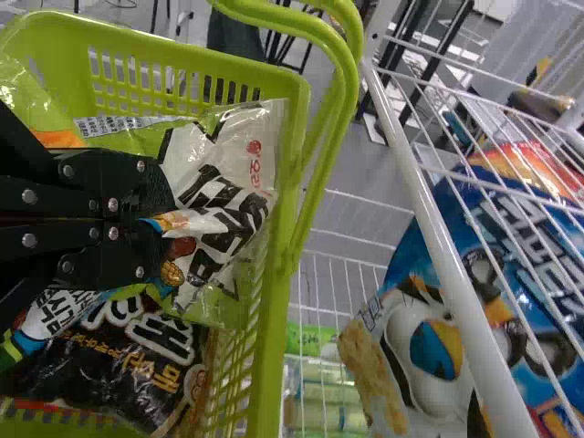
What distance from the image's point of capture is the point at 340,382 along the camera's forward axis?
2.014 feet

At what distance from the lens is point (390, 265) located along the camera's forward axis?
430 millimetres

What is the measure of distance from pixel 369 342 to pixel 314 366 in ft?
0.90

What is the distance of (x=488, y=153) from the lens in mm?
358

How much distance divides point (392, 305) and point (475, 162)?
0.17 meters

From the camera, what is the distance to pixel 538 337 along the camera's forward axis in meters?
0.27

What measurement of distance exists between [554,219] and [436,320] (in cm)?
13.2

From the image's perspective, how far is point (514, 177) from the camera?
329mm

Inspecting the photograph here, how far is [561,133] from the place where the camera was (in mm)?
402

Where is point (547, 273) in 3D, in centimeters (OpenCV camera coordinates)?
(19.7, 4.5, 28.0)

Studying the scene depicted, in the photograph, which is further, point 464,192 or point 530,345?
point 464,192

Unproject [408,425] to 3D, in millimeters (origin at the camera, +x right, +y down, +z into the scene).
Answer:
(101, 190, 322)

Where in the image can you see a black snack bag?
(118, 355)

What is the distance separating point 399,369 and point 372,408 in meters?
0.06

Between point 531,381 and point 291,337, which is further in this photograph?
point 291,337

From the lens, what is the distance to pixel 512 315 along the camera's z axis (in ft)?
0.94

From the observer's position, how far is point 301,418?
580 mm

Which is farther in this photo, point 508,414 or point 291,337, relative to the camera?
point 291,337
